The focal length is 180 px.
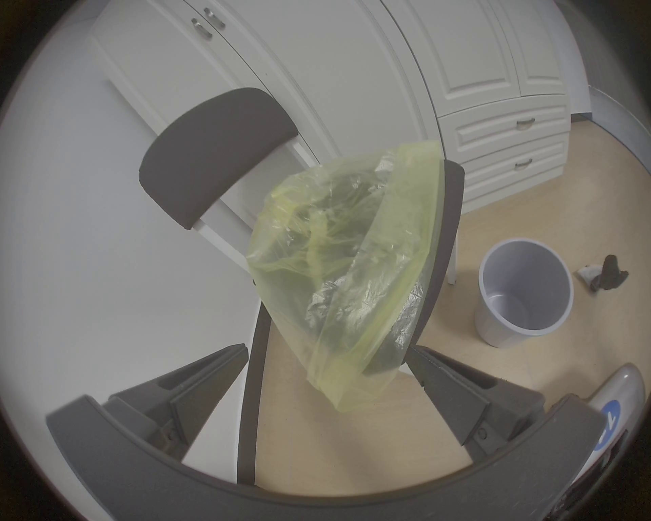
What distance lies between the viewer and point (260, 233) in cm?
27.9

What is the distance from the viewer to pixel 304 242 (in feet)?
0.93

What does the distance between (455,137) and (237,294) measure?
43.01 inches

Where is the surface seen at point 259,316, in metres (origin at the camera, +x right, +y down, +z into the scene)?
(-0.337, 0.287, 0.852)

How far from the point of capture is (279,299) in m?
0.20

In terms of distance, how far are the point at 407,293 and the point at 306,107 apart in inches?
21.04

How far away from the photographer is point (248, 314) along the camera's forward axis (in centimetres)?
80.8

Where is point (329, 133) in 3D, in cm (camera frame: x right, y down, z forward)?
(1.3, -37.8, 45.2)

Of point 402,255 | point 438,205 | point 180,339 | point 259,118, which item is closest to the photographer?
point 402,255

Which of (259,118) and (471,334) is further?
(471,334)

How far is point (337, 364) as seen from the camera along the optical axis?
136 mm

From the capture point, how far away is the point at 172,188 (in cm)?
26.0

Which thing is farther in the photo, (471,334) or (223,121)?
(471,334)

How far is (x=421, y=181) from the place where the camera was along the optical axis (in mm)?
216

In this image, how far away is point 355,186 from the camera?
30.7 cm

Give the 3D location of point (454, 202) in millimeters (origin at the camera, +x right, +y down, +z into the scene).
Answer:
(189, -86, 214)

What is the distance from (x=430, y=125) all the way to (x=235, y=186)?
0.69m

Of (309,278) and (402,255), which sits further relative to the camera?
(309,278)

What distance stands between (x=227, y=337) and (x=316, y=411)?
46.9cm

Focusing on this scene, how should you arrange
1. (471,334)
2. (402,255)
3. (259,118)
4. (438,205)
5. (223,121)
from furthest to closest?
1. (471,334)
2. (259,118)
3. (223,121)
4. (438,205)
5. (402,255)

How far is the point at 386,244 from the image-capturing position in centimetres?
17.7

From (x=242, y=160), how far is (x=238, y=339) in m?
0.71

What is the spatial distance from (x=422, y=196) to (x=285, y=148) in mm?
447
